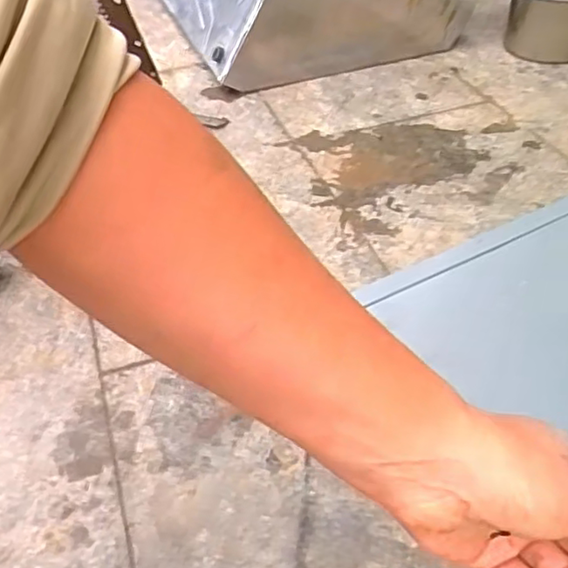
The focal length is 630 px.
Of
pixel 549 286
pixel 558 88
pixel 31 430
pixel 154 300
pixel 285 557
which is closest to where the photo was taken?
pixel 154 300

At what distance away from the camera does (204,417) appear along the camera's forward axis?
53.4 centimetres

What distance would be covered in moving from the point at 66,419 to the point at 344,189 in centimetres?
41.9

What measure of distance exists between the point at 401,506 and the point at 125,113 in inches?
7.35

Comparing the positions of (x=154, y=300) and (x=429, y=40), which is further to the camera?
(x=429, y=40)

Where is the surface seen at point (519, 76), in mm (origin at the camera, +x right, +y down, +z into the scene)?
(382, -337, 1011)

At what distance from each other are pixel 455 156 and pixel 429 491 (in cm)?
64.8

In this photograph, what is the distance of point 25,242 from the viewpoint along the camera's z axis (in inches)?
8.62

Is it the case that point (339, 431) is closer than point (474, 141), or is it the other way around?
point (339, 431)

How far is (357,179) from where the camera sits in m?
0.782

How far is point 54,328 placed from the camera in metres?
0.609

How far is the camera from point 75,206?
0.680 ft

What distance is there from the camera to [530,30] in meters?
1.043

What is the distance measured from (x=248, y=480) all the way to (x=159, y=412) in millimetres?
100

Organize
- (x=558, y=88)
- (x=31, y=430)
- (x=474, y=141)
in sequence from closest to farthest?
(x=31, y=430), (x=474, y=141), (x=558, y=88)

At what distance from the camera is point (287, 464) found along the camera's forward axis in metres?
0.503

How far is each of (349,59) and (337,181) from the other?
32.1cm

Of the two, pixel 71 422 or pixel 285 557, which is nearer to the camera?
pixel 285 557

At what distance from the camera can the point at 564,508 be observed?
0.254 m

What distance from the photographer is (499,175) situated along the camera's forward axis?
0.791 m

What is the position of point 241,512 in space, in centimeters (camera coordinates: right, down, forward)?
(-3.2, 17.1, 47.6)

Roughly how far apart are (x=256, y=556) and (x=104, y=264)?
1.026 ft

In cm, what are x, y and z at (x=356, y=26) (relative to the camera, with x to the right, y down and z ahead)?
(12.2, -43.4, 104.0)
